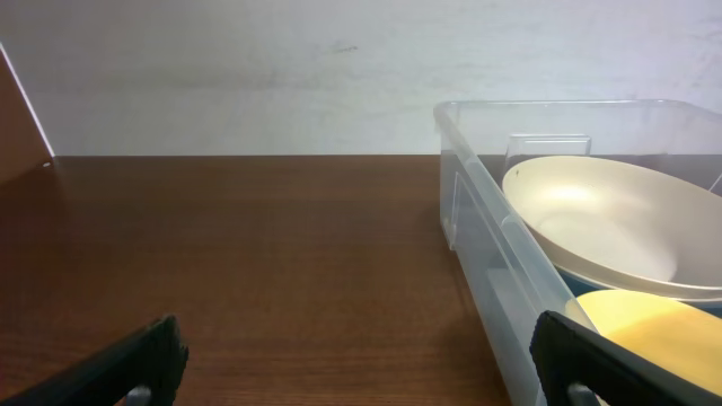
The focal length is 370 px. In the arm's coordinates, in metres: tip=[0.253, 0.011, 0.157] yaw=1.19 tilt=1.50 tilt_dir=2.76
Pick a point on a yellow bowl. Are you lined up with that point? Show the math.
Yellow bowl: pixel (661, 332)
Going straight down, the gripper lands: below the image
Gap right in the image: about 0.199 m
Gap up in the image: about 0.099 m
Image right, in the arm's axes = (cos(yaw), sin(yaw)) = (cos(1.19), sin(1.19)) = (0.372, 0.928)
Image up, in the arm's axes = (-sin(yaw), cos(yaw)) = (-0.928, 0.372)
Move = gap right * image right + gap up * image up = 0.199 * (0.372, 0.928) + 0.099 * (-0.928, 0.372) = (-0.018, 0.222) m
Target = tip + move = (0.253, 0.011) + (-0.018, 0.222) = (0.235, 0.233) m
Distance to move = sqrt((-0.018)^2 + 0.222^2) = 0.223 m
Lined up (within 0.02 m)? 0.223 >= 0.02, so no
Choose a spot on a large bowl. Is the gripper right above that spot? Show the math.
Large bowl: pixel (610, 214)
Going straight down, the gripper lands: below the image
Gap right in the image: about 0.268 m
Gap up in the image: about 0.265 m
Image right, in the arm's axes = (cos(yaw), sin(yaw)) = (cos(1.19), sin(1.19)) = (0.372, 0.928)
Image up, in the arm's axes = (-sin(yaw), cos(yaw)) = (-0.928, 0.372)
Move = gap right * image right + gap up * image up = 0.268 * (0.372, 0.928) + 0.265 * (-0.928, 0.372) = (-0.146, 0.347) m
Target = tip + move = (0.253, 0.011) + (-0.146, 0.347) = (0.107, 0.358) m
Distance to move = sqrt((-0.146)^2 + 0.347^2) = 0.376 m
Lined up (within 0.02 m)? 0.376 >= 0.02, so no
